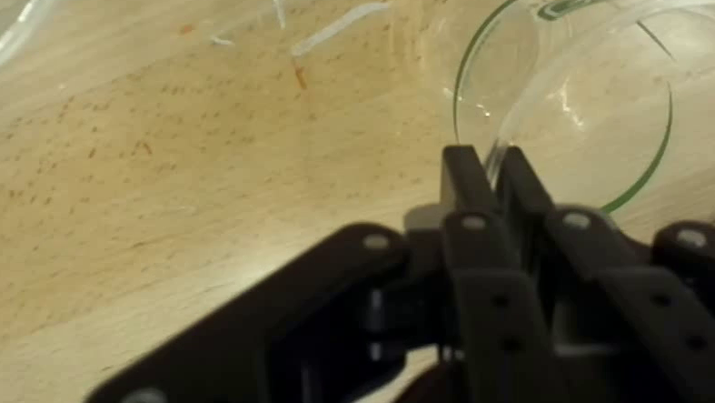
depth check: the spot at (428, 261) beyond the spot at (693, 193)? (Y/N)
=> N
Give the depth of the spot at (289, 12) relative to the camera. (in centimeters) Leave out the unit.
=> 25.0
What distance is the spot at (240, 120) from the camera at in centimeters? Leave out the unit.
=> 26.6
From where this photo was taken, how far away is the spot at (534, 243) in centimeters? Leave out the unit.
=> 13.7
